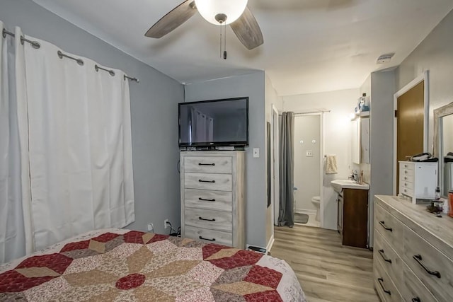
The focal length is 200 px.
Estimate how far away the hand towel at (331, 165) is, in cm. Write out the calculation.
Edge pixels: (331, 155), (331, 174)
True size ≈ 34.2 cm
Size in pixels = 174 - 155 = 19 px
Depth = focal length × true size / size in pixels = 200 × 34.2 / 19 = 360.0 cm
